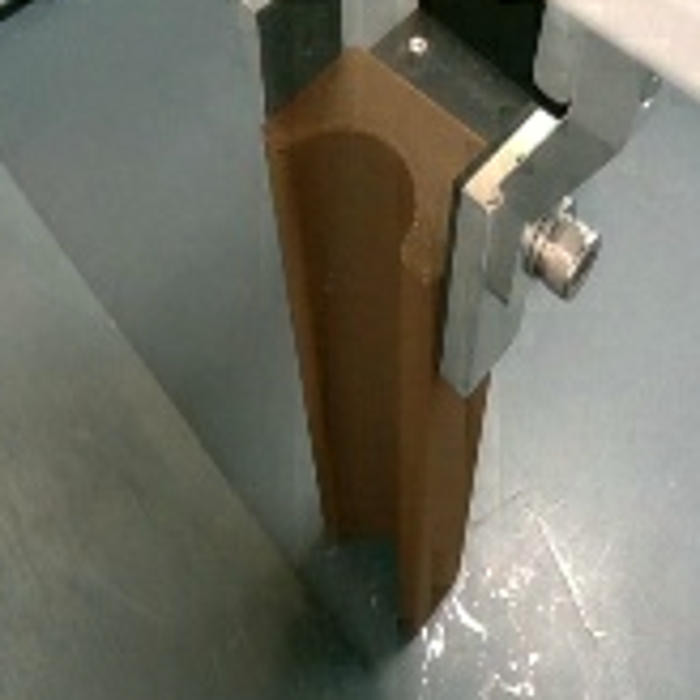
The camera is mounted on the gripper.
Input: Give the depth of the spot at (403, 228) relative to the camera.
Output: 14.1 centimeters
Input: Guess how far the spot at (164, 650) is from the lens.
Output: 18.6 centimeters
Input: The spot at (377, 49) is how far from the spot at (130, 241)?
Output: 15.3 centimeters
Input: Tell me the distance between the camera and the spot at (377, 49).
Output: 36.6 centimeters
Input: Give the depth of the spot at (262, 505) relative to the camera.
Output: 26.4 centimeters
